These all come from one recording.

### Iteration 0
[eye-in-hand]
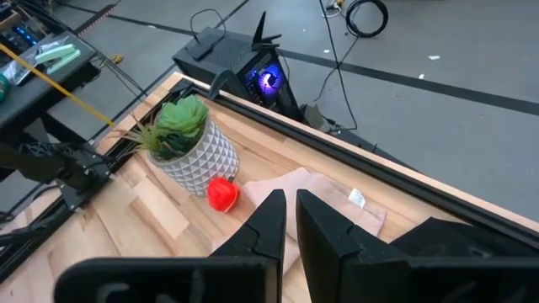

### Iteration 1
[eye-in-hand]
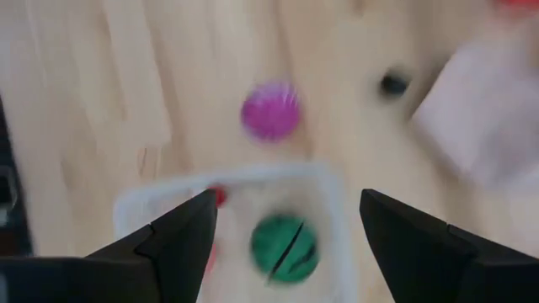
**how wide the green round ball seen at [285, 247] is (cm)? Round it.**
Approximately 5 centimetres.

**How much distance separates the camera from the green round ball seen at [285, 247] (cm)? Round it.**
Roughly 22 centimetres.


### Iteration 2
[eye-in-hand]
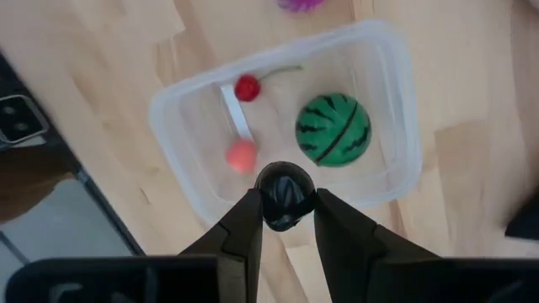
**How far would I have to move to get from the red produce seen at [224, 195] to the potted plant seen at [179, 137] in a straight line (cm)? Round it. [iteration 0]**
~13 centimetres

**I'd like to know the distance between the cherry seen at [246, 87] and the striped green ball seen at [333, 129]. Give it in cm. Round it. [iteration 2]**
9 centimetres or so.

